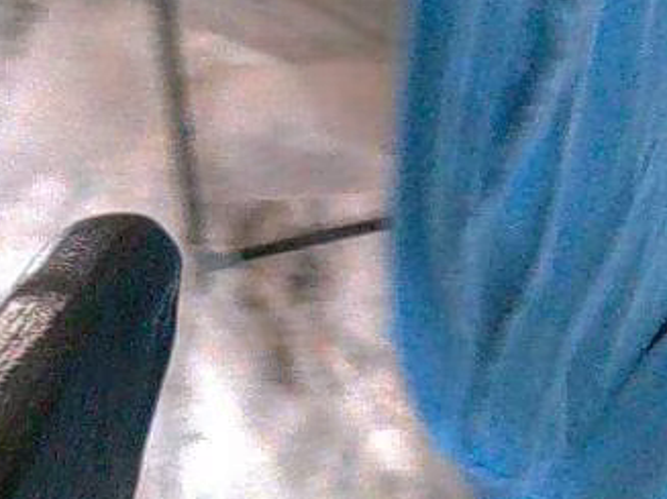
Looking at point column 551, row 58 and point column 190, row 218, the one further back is point column 190, row 218.
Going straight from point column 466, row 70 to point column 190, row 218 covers 47.3 cm.
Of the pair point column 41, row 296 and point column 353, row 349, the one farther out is point column 353, row 349.
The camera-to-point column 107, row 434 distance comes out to 7.8 cm.
